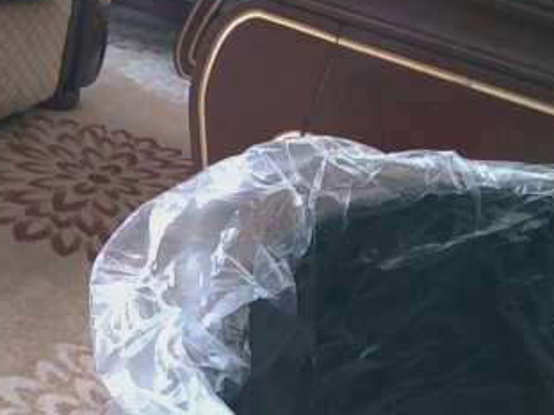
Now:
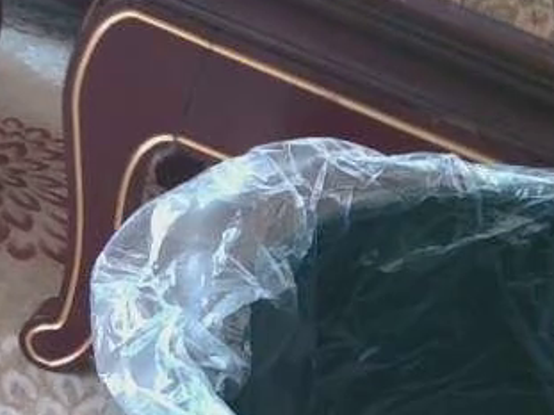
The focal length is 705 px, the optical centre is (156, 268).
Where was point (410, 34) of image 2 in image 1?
[550, 12]
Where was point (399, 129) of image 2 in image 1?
[540, 110]
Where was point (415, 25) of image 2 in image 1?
out of view
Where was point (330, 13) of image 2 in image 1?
out of view
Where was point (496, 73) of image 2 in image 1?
out of view
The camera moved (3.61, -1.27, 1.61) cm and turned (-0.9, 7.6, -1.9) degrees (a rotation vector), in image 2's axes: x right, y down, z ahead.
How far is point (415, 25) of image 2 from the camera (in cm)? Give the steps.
Same point in image 1: out of view, so can't triangulate
Depth by eye ≈ 55.7 cm
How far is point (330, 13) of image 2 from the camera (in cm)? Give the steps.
Same point in image 1: out of view, so can't triangulate
Depth by eye ≈ 57.6 cm
